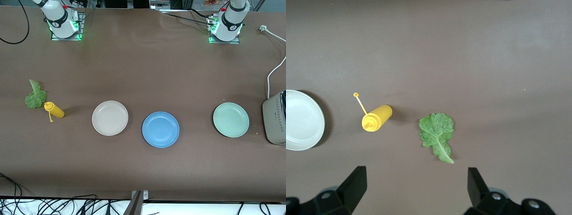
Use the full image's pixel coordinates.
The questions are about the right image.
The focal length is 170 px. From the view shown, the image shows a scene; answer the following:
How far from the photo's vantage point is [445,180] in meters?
0.60

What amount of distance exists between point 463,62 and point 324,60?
43.3 cm

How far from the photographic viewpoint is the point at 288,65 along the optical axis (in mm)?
538

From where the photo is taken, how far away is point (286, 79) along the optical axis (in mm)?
546

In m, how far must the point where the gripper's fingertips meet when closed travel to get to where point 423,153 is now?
0.43

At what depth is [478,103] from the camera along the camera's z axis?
556mm

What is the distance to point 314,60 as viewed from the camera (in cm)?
53.5

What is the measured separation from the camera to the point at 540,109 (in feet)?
1.83

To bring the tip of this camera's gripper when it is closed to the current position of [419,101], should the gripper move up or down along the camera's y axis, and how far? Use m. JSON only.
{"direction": "up", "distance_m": 0.082}

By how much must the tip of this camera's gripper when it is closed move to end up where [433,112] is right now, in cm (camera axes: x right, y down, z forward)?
(2.2, -4.6, 39.8)

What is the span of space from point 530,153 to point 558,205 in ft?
0.75

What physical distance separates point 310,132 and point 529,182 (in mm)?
770

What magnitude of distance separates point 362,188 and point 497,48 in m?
0.53

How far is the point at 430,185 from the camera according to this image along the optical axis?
60.8cm

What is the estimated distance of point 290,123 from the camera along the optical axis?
1.852 ft

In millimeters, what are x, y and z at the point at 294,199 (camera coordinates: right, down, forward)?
(-94, 63, 119)

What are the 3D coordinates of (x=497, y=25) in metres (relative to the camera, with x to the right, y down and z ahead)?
(0.202, -0.247, 0.515)

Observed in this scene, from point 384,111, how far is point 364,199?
360 millimetres

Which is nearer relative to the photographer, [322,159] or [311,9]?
[311,9]

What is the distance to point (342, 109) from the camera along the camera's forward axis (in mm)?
562

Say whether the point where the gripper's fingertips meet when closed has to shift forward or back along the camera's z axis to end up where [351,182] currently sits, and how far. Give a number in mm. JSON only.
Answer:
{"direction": "back", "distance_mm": 42}

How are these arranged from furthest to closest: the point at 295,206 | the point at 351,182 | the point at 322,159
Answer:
the point at 322,159 > the point at 351,182 > the point at 295,206

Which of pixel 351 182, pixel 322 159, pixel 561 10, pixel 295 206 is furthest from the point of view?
pixel 322 159

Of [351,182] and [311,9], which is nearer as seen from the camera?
[351,182]

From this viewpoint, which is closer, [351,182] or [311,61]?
[351,182]

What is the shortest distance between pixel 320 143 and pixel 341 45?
0.33 meters

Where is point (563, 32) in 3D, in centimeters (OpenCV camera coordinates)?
(40.2, -22.7, 51.7)
